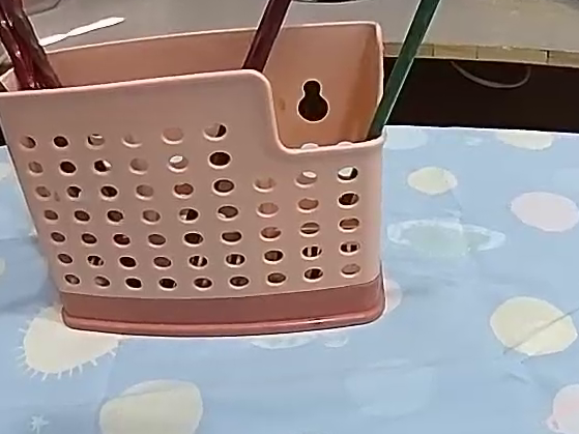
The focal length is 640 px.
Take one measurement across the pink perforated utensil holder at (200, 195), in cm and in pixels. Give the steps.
True span: about 16.1 cm
Edges: (183, 33), (203, 335)
Apparent span = sqrt((203 - 183)^2 + (335 - 33)^2) = 303 px
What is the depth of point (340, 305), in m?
0.342
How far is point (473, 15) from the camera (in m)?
0.656
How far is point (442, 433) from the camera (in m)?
0.287
